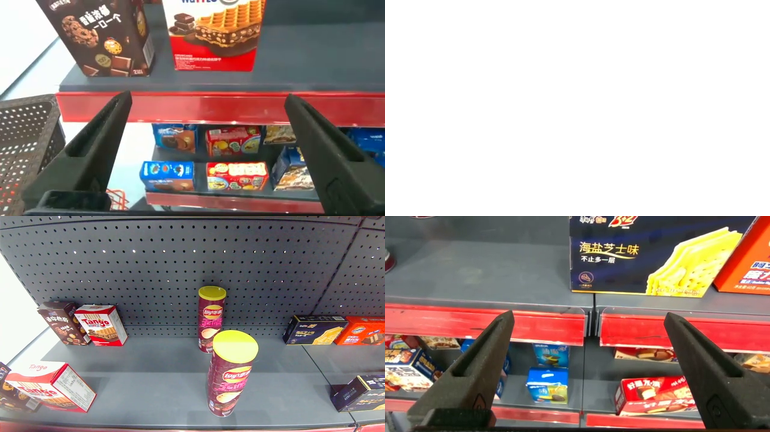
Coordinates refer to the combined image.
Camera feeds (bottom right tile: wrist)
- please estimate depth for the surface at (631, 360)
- Somewhere near 65.0 cm.
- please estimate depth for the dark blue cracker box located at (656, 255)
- Somewhere near 20.2 cm.
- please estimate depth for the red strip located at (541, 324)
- Somewhere near 24.0 cm.
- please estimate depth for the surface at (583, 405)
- Somewhere near 57.0 cm.
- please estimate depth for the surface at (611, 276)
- Somewhere near 22.6 cm.
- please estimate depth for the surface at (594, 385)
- Somewhere near 60.3 cm.
